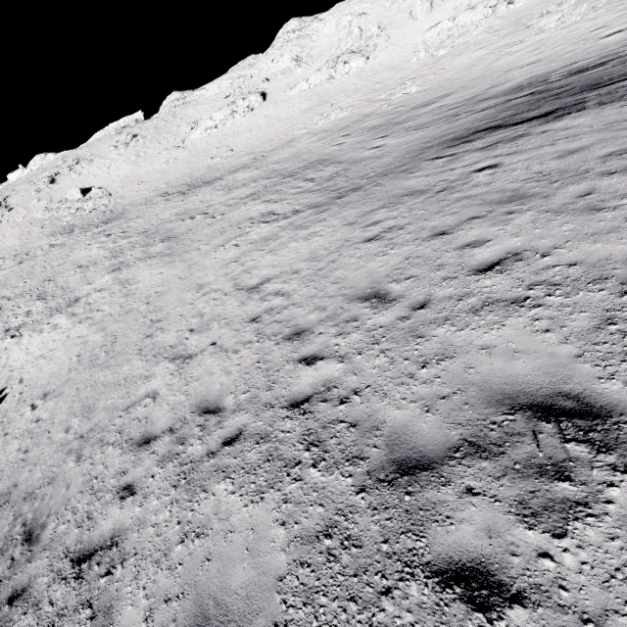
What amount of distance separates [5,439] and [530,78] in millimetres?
33333

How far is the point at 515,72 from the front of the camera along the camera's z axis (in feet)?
78.7

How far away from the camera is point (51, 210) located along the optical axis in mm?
40938

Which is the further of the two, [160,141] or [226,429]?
[160,141]

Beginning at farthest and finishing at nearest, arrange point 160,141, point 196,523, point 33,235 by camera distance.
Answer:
point 160,141, point 33,235, point 196,523

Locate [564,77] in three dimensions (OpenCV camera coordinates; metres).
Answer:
(13.74, -12.88, 17.14)

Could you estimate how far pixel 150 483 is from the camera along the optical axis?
5.70 meters

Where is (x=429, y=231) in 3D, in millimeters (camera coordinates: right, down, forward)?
(2960, -2085, 7992)

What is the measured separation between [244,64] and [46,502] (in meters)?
75.4

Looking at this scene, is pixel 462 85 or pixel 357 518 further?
pixel 462 85

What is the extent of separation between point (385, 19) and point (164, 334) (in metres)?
57.3

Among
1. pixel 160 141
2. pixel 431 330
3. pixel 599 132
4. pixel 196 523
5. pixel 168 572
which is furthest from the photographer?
pixel 160 141

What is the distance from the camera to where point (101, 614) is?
13.4 feet

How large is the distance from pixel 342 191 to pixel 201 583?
14.7 meters

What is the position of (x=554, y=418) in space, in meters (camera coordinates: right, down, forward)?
(2.55, 1.11, 3.32)

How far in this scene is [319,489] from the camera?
3912 mm

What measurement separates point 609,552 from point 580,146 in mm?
9767

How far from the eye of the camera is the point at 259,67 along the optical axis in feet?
178

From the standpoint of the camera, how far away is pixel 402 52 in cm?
3922

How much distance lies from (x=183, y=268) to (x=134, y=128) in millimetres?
51973

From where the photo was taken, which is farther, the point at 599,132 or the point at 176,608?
the point at 599,132

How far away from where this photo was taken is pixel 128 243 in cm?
2498

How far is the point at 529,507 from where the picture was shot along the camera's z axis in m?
2.81
